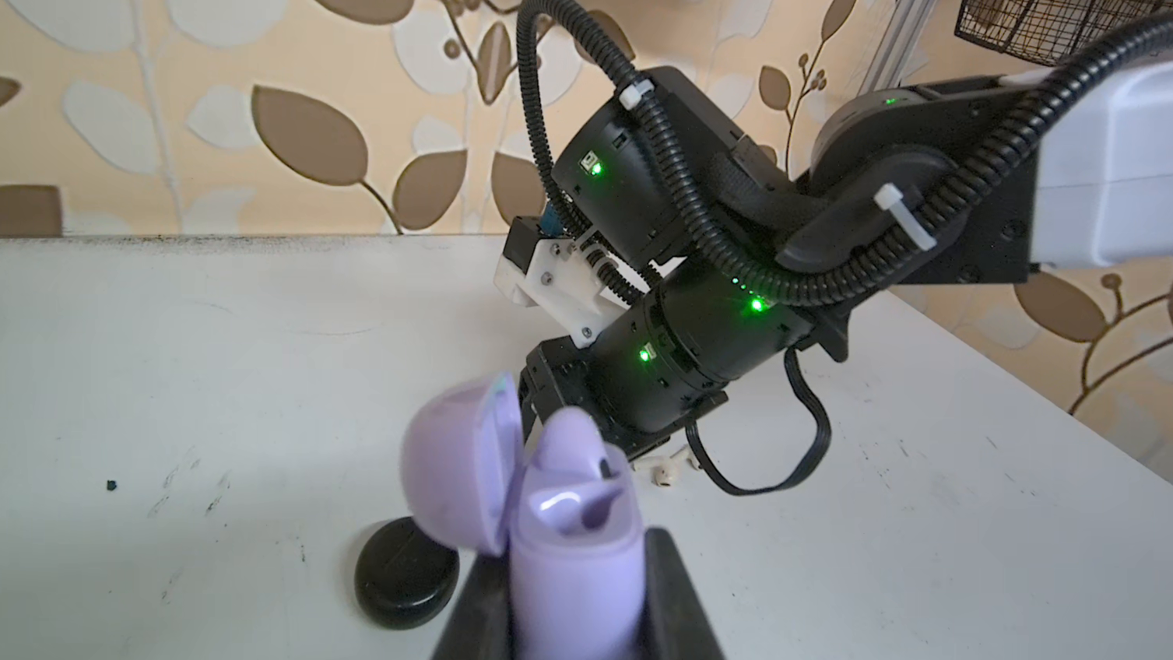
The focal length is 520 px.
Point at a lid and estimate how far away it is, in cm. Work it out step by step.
Pixel: (464, 436)
Endpoints: (402, 446), (517, 468)
Span in the image = √((517 − 402)² + (468 − 446)²) = 117 px
Real span ≈ 1.9 cm
Distance = focal length × real span ÷ span in the image = 520 × 1.9 ÷ 117 = 8.4 cm
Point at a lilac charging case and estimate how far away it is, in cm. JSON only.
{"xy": [546, 507], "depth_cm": 7.9}
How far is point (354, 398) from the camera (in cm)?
35.4
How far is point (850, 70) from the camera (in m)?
0.775
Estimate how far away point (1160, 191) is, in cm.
14.9
